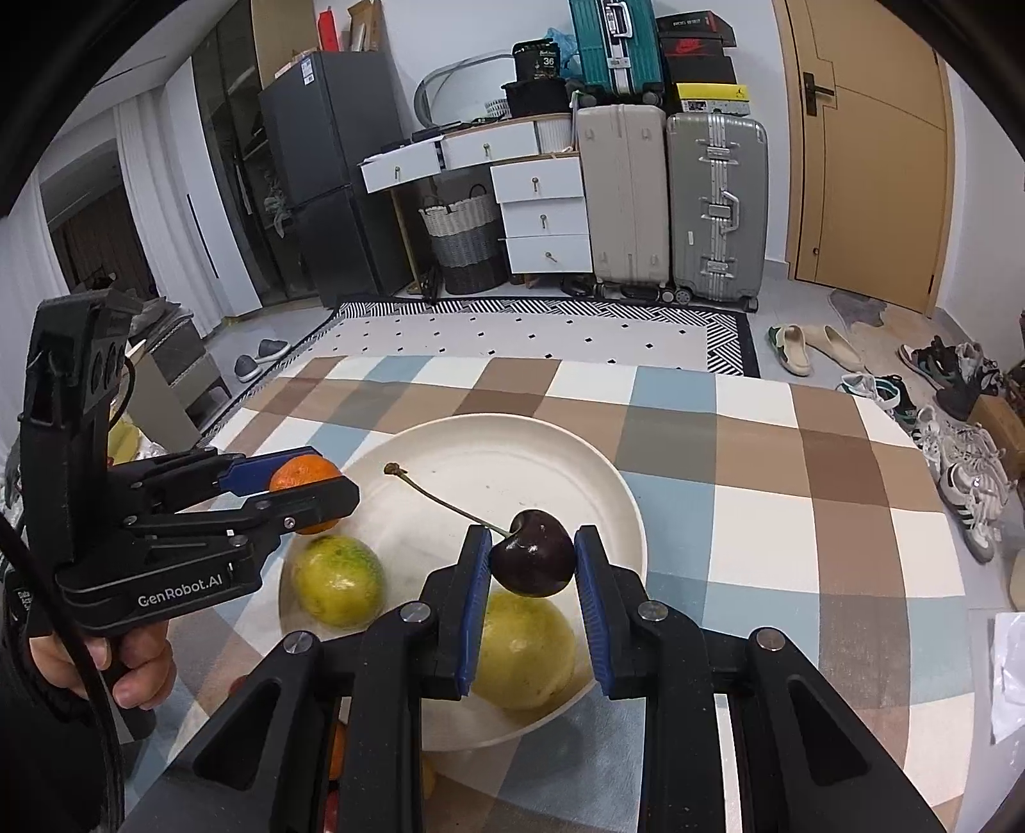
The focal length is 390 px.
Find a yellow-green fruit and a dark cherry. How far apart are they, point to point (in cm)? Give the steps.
Yellow-green fruit: at (336, 574), depth ≈ 15.6 cm
Dark cherry: at (535, 562), depth ≈ 11.2 cm
Difference in the image plane ≈ 9.3 cm
Depth difference = 15.6 - 11.2 = 4.4 cm
Total distance = √(difference in the image plane² + depth difference²) = √(9.3² + 4.4²) = 10.3 cm
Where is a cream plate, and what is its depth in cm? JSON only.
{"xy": [496, 466], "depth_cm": 24.7}
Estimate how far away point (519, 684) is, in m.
0.120
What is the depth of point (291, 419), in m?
0.347
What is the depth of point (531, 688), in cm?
12.1
